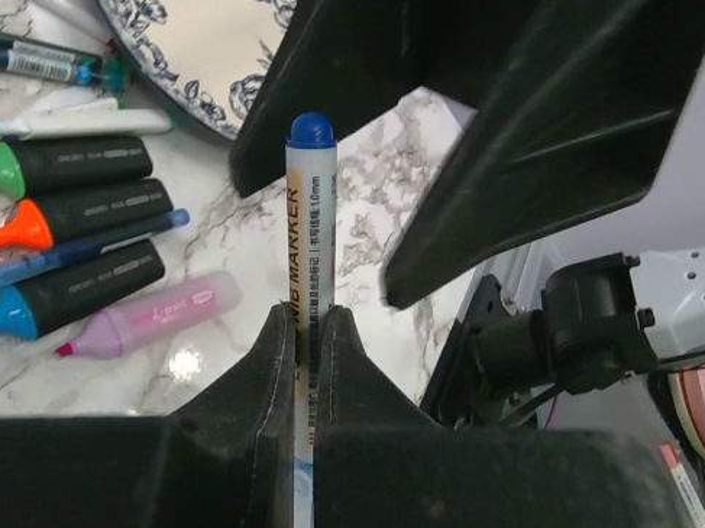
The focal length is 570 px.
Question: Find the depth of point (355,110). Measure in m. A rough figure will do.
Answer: 0.17m, roughly.

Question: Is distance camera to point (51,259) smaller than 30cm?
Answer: Yes

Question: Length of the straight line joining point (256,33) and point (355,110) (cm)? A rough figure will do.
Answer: It's about 28cm.

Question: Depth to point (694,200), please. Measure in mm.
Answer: Approximately 651mm.

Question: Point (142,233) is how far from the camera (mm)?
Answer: Approximately 275mm.

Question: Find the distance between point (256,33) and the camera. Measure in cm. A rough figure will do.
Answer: It's 41cm away.

